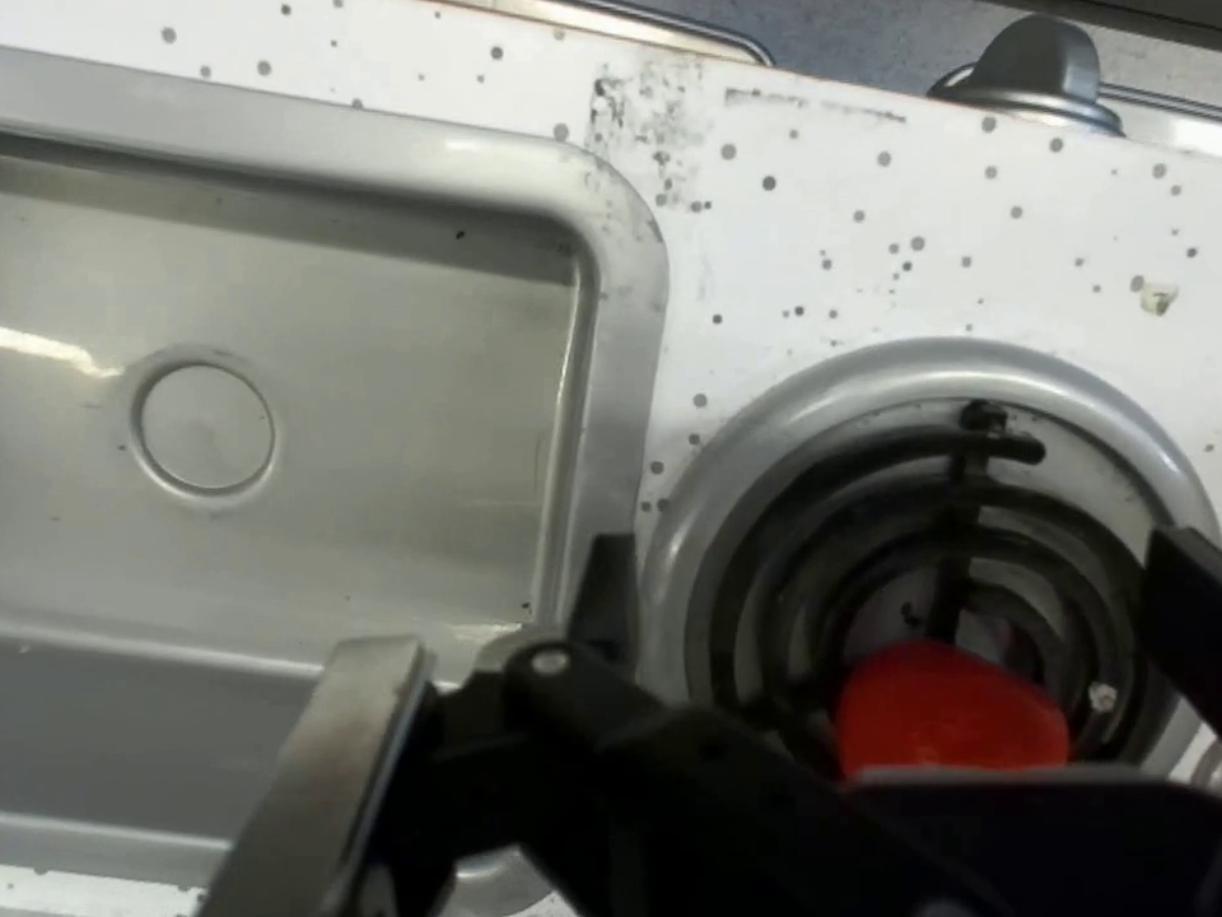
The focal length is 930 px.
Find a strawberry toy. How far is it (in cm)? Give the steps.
Position in the image: (951, 715)
Edges: (834, 711), (1051, 700)
Size in pixels = √((1051 − 834)² + (711 − 700)²) = 217 px
Physical size ≈ 4.5 cm
Distance from the camera = focal length × physical size / size in pixels = 930 × 4.5 / 217 = 19.3 cm
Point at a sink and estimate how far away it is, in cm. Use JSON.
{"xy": [625, 293], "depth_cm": 19.6}
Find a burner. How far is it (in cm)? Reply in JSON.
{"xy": [960, 366], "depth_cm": 19.9}
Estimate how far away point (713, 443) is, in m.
0.207
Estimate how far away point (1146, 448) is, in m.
0.203
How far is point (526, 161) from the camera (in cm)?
18.9
